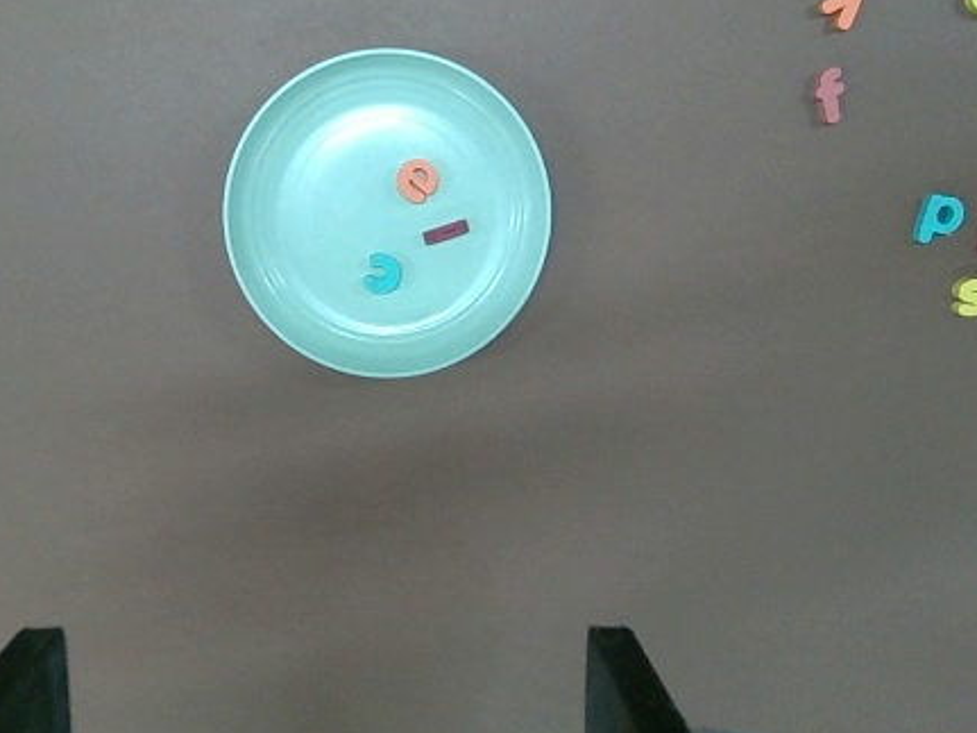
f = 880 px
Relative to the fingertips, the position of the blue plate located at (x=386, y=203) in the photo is higher.
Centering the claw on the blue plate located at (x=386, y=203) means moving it 0.4 inches to the right and 3.8 inches up.
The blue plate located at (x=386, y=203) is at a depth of 21.6 inches.
